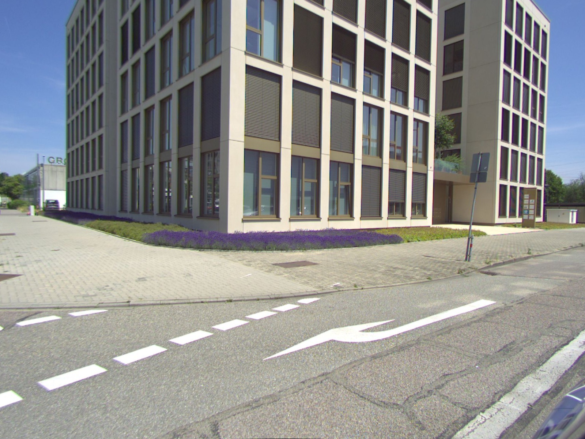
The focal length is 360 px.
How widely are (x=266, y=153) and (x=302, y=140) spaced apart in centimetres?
212

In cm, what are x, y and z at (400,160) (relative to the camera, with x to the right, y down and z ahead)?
(696, -366, 2358)

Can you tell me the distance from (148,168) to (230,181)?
1099cm

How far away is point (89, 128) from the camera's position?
35.0 metres

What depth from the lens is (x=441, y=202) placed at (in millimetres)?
35267

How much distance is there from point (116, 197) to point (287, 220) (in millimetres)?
17206

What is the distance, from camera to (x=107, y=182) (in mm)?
31045

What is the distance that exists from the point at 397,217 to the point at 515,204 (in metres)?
21.7

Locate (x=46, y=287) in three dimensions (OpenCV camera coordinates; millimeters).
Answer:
(-4676, 1246, 6821)

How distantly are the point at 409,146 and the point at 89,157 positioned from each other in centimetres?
2987

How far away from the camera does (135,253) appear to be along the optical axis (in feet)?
35.8

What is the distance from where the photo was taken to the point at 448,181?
37366 millimetres

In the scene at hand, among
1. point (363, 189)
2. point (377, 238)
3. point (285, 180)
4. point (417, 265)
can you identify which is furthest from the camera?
point (363, 189)

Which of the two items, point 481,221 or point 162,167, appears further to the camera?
point 481,221

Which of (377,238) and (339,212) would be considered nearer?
(377,238)

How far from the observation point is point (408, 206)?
24262 millimetres

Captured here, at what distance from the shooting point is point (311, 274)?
8727 mm

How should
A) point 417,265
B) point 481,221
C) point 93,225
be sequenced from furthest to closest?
1. point 481,221
2. point 93,225
3. point 417,265

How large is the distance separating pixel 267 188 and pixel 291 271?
8.83m

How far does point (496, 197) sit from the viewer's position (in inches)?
1347

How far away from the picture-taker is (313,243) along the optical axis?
43.1 ft

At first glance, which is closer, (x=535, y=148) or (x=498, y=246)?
(x=498, y=246)

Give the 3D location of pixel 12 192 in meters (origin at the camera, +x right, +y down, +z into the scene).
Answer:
(-55.31, -5.08, 70.79)
